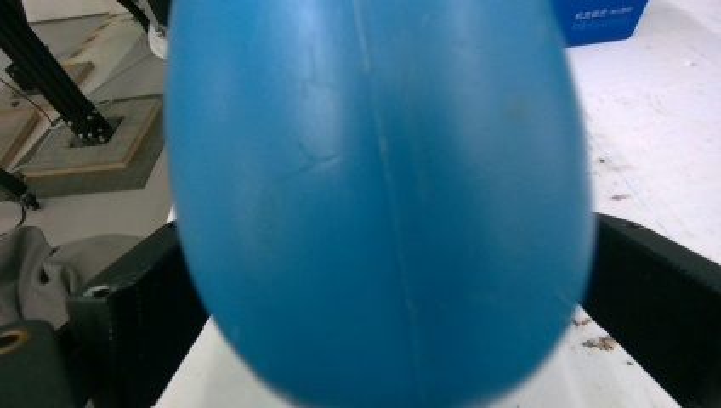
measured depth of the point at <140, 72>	1.81 meters
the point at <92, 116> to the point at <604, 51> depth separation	1.08 meters
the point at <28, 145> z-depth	1.50 meters
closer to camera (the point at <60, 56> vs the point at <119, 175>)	The point at <119, 175>
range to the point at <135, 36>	2.12 meters
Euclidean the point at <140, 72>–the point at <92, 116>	0.53 meters
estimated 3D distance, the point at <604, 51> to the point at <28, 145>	1.96 meters
